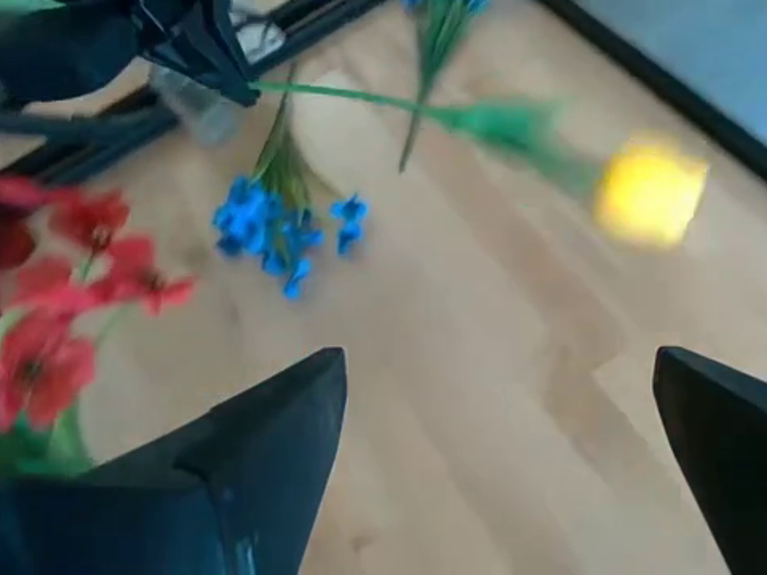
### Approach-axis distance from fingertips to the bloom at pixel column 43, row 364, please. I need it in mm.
55 millimeters

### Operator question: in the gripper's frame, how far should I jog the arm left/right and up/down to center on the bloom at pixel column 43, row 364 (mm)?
left by 145 millimeters, then down by 30 millimeters

